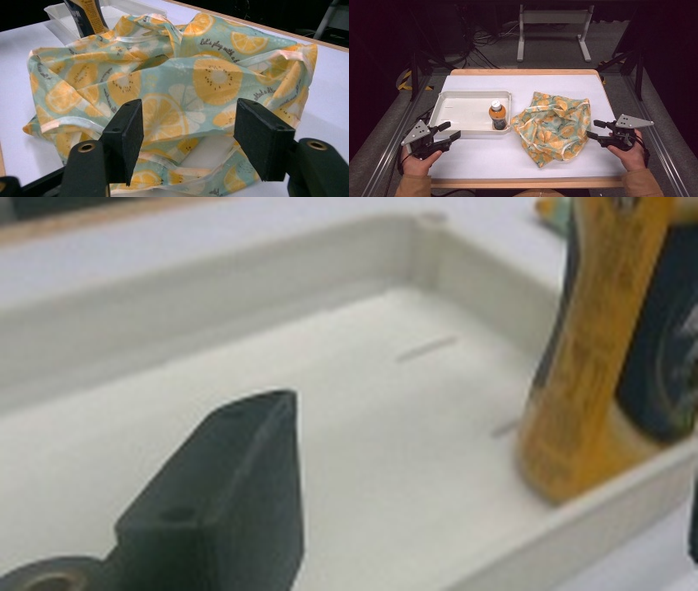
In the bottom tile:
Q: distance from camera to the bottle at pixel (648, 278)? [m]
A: The bottle at pixel (648, 278) sits about 0.205 m away.
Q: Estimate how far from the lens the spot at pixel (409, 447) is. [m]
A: Somewhere near 0.287 m.
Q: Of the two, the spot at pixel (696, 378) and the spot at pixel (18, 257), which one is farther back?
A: The spot at pixel (18, 257), by depth.
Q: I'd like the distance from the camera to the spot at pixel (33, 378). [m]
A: Depth: 0.315 m.
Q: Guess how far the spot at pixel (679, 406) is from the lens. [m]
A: Its depth is about 0.228 m.
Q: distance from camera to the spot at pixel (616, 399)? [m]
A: I'd say 0.227 m.
